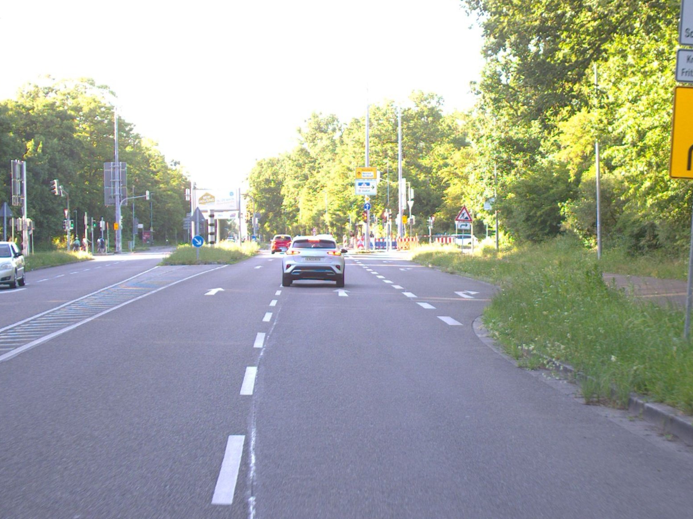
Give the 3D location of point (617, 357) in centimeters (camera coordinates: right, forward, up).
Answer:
(270, 1529, -97)

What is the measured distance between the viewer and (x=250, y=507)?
8452 mm

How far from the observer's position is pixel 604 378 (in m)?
14.2

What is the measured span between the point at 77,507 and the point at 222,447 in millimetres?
2363

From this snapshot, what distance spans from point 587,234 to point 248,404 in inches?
2249

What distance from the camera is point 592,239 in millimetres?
71077

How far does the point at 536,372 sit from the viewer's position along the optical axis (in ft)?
57.1

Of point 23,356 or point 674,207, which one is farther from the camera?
point 674,207

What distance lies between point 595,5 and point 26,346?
20768 mm

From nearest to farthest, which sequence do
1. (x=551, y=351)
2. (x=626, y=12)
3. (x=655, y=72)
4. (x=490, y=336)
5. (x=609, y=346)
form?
(x=609, y=346)
(x=551, y=351)
(x=490, y=336)
(x=626, y=12)
(x=655, y=72)

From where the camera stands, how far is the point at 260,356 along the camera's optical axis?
61.5ft

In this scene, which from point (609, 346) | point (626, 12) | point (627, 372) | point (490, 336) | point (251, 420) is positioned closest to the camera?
point (251, 420)

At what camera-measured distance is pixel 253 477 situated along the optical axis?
9559mm

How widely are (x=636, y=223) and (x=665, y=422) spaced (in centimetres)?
4359

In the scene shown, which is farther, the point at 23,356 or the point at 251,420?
the point at 23,356

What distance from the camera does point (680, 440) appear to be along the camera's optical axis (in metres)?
11.7

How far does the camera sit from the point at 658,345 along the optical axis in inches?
552

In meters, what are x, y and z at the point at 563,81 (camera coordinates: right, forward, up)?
(5.24, 36.95, 4.28)

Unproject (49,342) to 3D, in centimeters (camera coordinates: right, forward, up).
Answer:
(-396, 2051, -110)

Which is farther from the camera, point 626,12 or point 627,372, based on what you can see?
point 626,12

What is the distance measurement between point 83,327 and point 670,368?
1264cm

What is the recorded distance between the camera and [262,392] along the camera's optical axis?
14.5 m

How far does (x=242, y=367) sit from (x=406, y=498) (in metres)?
8.56
